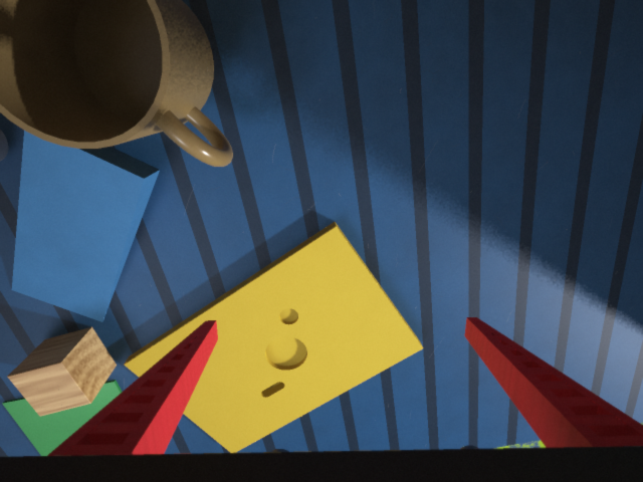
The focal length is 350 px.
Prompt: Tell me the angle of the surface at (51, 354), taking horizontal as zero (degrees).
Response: 90 deg.

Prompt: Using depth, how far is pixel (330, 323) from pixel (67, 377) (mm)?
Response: 202 millimetres.

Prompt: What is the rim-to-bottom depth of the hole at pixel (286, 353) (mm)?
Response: 5 millimetres.

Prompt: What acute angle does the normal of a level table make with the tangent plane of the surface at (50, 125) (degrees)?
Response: 0 deg.

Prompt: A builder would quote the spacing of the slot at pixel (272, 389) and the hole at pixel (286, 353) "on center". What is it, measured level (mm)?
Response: 43 millimetres.

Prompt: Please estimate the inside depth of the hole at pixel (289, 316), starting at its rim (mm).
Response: 4 millimetres.

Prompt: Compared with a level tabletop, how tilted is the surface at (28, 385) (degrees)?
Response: 0 deg.

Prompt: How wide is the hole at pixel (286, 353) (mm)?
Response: 37 millimetres.

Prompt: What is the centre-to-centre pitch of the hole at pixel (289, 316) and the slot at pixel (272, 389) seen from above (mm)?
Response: 81 millimetres.

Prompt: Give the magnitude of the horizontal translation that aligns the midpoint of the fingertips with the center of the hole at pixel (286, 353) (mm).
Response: 124 millimetres.

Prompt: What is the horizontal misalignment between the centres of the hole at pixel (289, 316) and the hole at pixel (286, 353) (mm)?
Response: 39 millimetres.

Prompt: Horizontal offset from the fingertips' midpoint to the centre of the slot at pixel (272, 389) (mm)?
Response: 167 millimetres.

